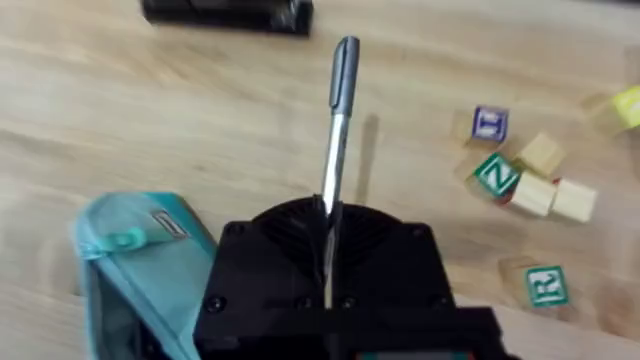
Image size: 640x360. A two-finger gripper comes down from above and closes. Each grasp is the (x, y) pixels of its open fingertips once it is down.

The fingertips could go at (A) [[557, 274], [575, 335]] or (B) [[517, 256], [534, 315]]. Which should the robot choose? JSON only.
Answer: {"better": "B", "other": "finger_hits_object"}

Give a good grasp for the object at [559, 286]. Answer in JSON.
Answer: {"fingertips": [[522, 247], [538, 324]]}

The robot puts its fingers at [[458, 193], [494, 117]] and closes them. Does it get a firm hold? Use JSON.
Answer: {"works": false, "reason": "off_balance"}

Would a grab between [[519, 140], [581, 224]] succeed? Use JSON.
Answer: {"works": true}

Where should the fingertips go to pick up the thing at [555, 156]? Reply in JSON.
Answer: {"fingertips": [[522, 224], [529, 134]]}

